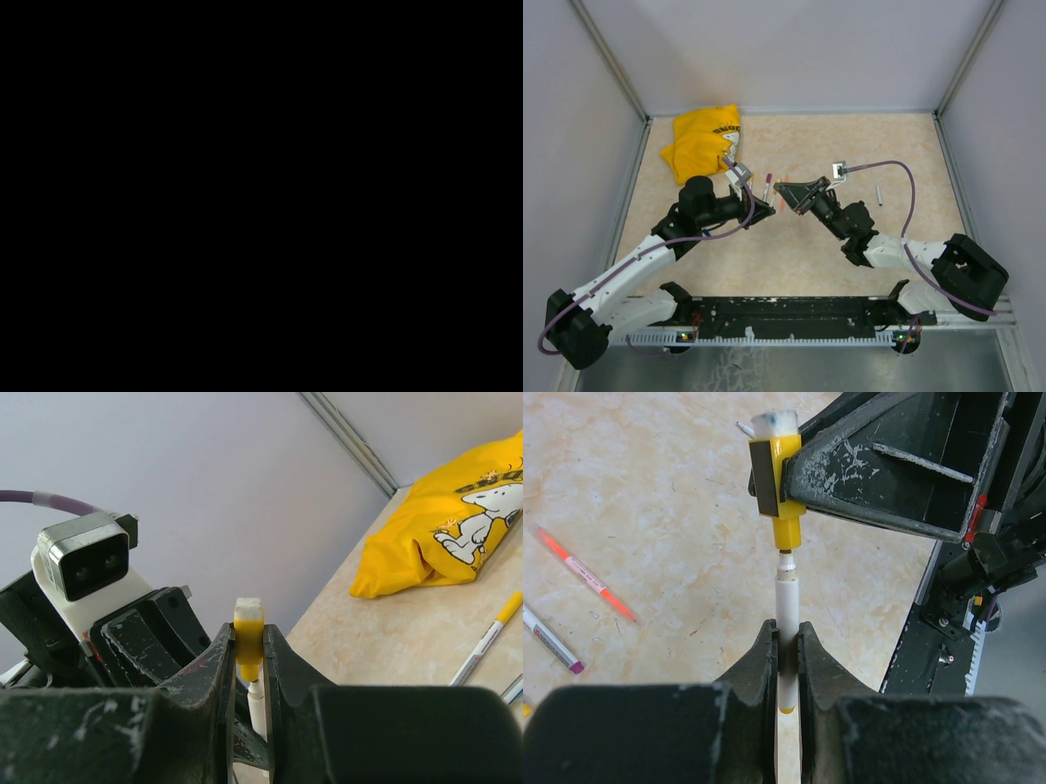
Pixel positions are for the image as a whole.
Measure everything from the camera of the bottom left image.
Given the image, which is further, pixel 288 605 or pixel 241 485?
pixel 288 605

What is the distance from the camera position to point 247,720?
0.575ft

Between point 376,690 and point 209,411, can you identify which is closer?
point 376,690

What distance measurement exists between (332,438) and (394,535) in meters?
0.360

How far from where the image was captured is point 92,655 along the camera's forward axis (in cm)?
18.9

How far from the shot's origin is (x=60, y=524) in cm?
17.5

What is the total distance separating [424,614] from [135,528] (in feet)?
1.327

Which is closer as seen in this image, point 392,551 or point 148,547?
point 392,551

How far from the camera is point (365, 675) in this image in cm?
46.4

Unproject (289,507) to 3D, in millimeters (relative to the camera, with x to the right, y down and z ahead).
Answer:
(68, -200, 764)

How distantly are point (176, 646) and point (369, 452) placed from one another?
30.29 inches

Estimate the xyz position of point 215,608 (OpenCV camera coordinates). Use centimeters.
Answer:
(-10.5, 4.1, 73.2)

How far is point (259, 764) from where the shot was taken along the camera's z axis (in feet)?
0.554

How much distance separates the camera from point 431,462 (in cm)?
69.4

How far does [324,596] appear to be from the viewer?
715mm

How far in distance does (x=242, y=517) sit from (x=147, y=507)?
207 mm

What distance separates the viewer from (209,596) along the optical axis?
2.381 feet
